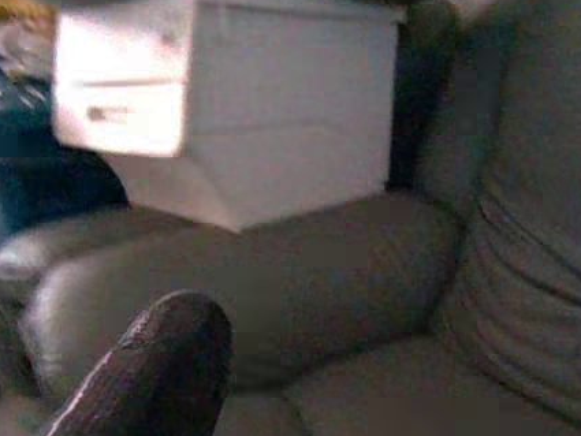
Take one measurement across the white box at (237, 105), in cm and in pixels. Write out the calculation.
Real span ≈ 49.3 cm
Endpoints: (55, 87), (389, 120)
Apparent span = √((389 - 55)² + (120 - 87)²) = 336 px
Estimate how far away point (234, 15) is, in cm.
58.5
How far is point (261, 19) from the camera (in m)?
0.605
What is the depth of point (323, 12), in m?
0.659
